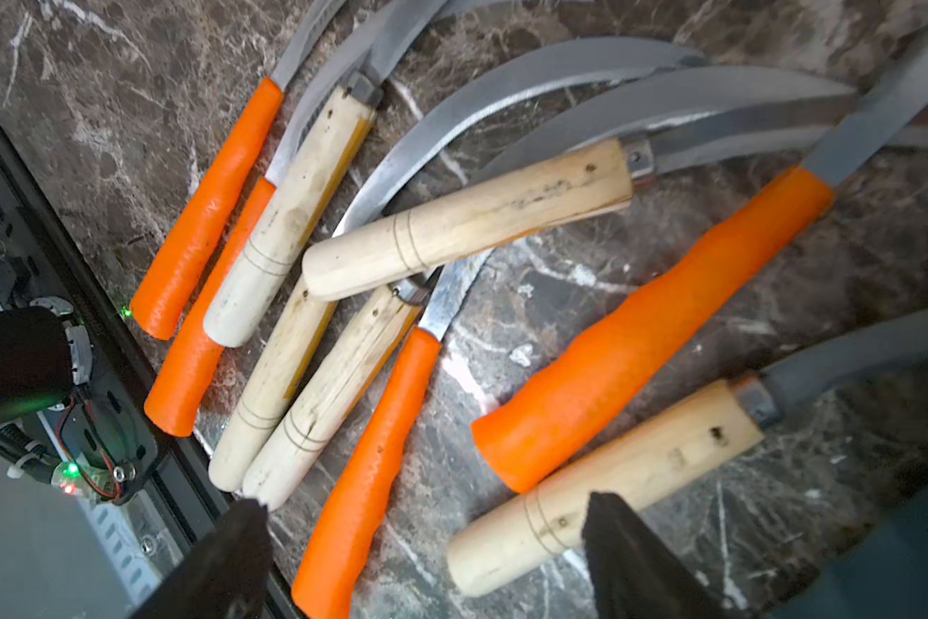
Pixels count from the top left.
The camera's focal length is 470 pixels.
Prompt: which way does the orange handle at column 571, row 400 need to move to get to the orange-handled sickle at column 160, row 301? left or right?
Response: left

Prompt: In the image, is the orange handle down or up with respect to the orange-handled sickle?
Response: down

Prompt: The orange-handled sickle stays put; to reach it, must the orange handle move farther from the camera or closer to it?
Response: farther

